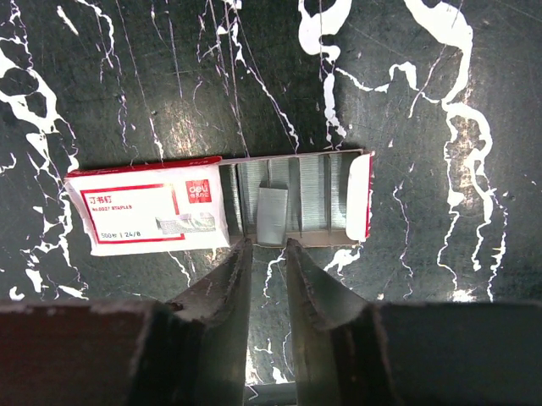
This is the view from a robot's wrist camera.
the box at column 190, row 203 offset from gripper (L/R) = left by 1.3 inches
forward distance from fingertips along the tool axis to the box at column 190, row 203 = 0.4 inches
